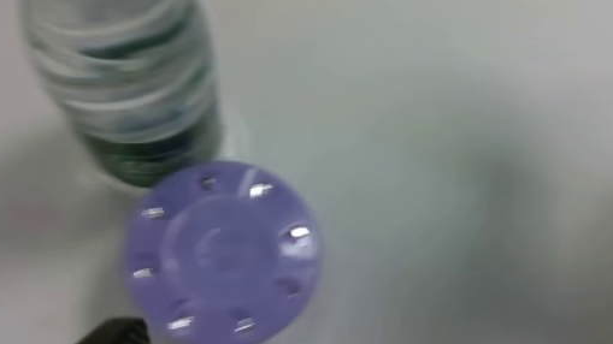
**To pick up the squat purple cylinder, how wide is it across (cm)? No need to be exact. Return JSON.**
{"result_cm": 7}

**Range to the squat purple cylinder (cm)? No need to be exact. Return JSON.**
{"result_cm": 27}

